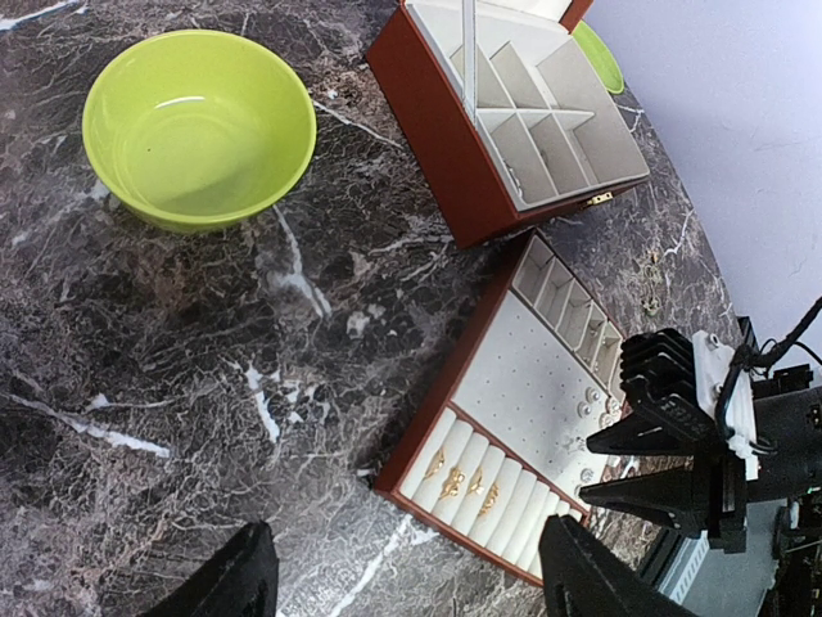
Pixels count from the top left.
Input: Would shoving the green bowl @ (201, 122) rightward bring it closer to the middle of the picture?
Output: Yes.
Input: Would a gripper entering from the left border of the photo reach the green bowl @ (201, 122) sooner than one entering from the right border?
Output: Yes.
